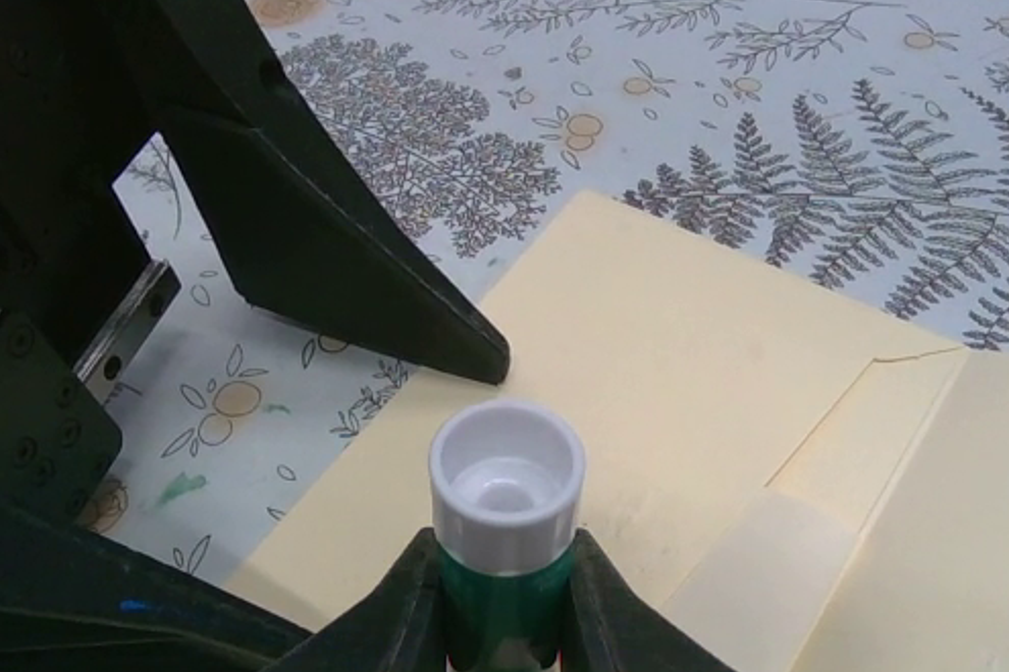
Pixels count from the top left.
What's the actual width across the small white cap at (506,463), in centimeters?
1.8
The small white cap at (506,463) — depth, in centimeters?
10.4
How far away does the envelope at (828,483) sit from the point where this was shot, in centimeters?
17.6
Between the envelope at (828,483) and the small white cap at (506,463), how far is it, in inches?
4.0
